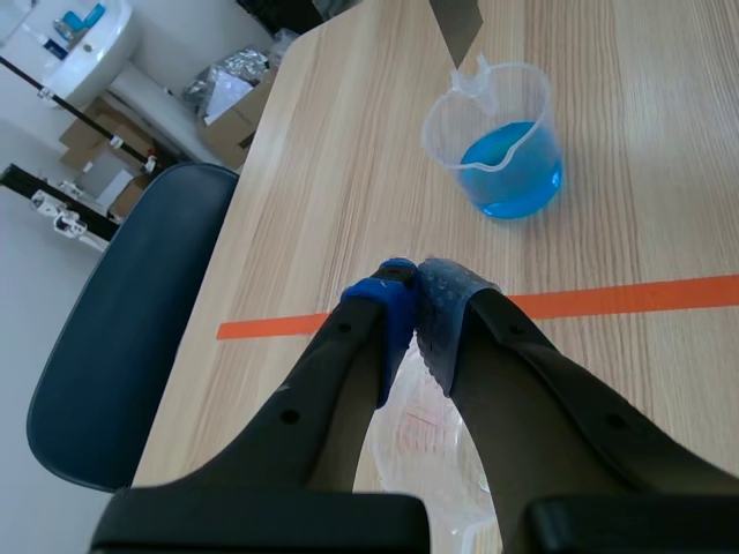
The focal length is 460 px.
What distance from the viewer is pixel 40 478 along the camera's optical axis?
4.462 feet

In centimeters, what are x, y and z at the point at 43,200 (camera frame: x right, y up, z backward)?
(-112.1, 28.9, -152.5)

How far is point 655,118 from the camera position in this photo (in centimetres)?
33.9

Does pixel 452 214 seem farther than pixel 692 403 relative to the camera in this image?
Yes

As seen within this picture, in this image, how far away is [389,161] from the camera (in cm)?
48.3

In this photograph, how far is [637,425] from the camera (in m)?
0.066

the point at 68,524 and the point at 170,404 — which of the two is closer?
the point at 170,404

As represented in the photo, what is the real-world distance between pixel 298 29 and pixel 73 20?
102.3 centimetres

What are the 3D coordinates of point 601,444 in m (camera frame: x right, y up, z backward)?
(0.032, -0.022, -0.062)

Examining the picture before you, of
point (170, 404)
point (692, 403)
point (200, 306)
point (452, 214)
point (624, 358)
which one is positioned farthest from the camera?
point (200, 306)

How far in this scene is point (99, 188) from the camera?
6.932 ft

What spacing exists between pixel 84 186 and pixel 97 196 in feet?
0.279

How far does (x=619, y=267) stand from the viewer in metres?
0.303

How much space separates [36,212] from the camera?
1.600 m

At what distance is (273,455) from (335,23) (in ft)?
2.571

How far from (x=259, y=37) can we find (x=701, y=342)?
2586mm

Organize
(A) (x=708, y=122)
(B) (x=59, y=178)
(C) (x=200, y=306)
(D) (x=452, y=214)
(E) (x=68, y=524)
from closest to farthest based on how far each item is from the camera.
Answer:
1. (A) (x=708, y=122)
2. (D) (x=452, y=214)
3. (C) (x=200, y=306)
4. (E) (x=68, y=524)
5. (B) (x=59, y=178)

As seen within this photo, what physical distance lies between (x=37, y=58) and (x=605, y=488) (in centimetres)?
256.4

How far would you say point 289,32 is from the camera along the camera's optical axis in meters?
2.347

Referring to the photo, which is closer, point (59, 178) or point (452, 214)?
point (452, 214)

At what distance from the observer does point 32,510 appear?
132.0 centimetres

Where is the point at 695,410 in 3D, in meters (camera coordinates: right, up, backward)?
(0.176, -0.068, -0.245)

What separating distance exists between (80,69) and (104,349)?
178.9 cm
